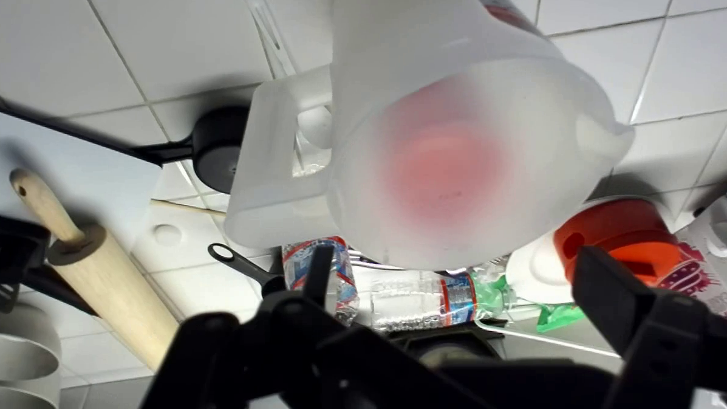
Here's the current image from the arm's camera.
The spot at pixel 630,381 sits 78 millimeters from the camera.
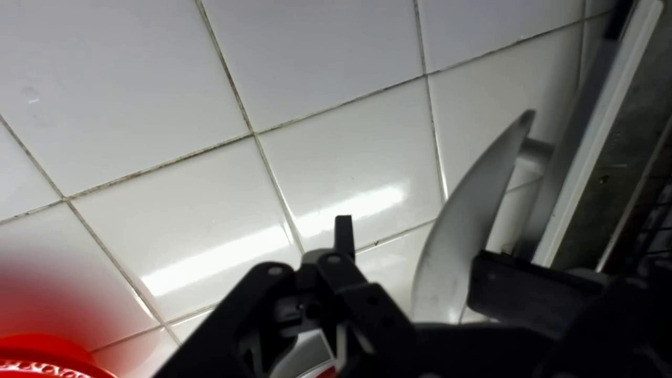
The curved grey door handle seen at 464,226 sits 160 millimeters from the camera.
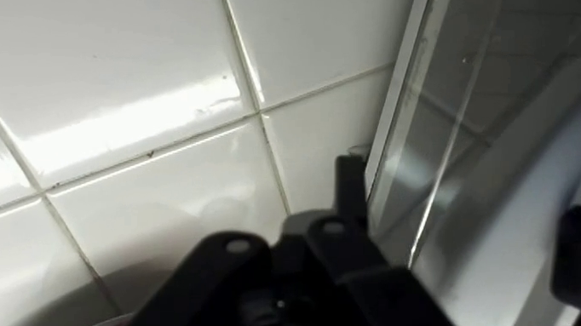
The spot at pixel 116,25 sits 275 millimeters from the camera.
